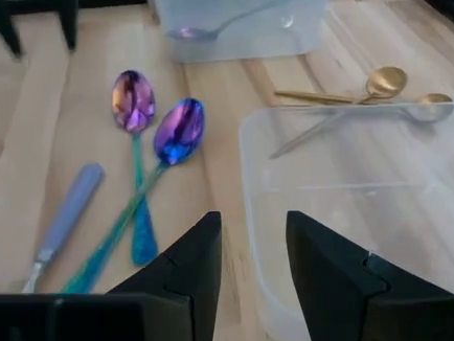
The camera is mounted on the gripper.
On which side of the pale lavender handle, left or right as the camera sees it, should a brace go so it doesn't tip when the gripper pulls it sideways? -> right
If the gripper moved a little to the left in this view, would it get closer to the pale lavender handle? -> yes
